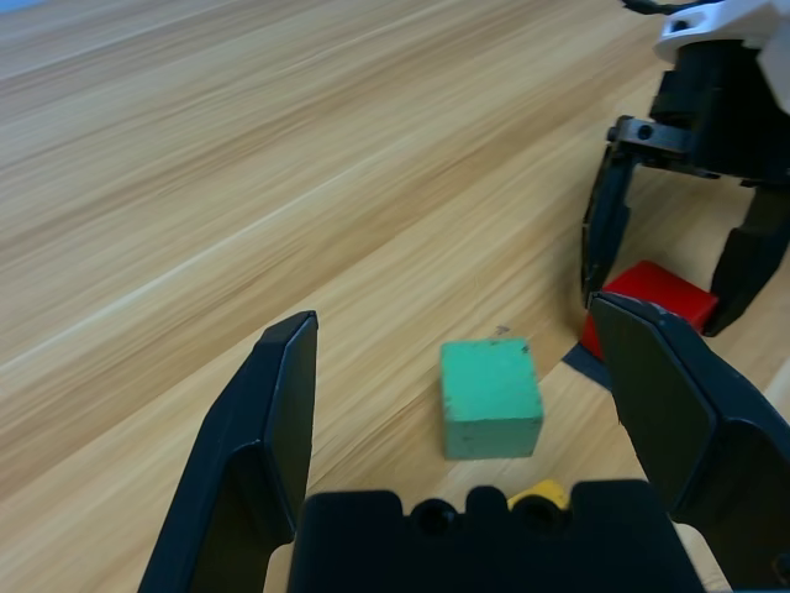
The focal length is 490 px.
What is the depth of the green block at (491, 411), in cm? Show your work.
True size ~ 5.4 cm
Opposite edges: (488, 338), (494, 458)
Apparent size = sqrt((494 - 488)**2 + (458 - 338)**2) = 120 px
Depth = focal length * true size / apparent size = 490 * 5.4 / 120 = 22.1 cm
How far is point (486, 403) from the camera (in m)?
0.20
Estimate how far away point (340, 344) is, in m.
0.27
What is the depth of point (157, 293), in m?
0.30
